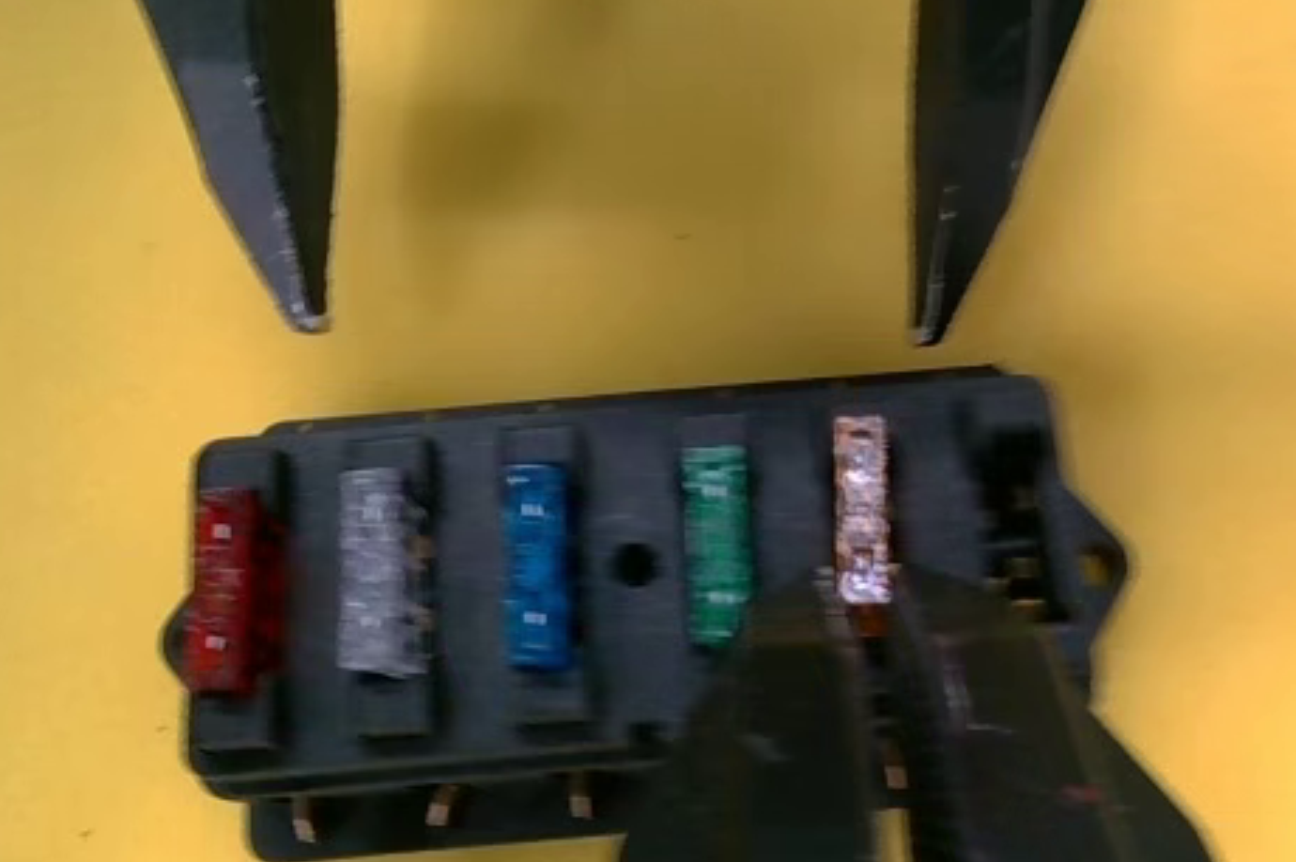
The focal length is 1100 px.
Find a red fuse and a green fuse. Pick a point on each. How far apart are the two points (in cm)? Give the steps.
Red fuse: at (235, 609), depth ~ 10.5 cm
Green fuse: at (717, 491), depth ~ 11.0 cm
Difference across the image ~ 4.8 cm
Depth difference = 11.0 - 10.5 = 0.5 cm
Distance = sqrt(difference across the image**2 + depth difference**2) = sqrt(4.8**2 + 0.5**2) = 4.8 cm
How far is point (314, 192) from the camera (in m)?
0.12
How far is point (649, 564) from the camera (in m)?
0.11
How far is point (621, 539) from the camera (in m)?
0.11
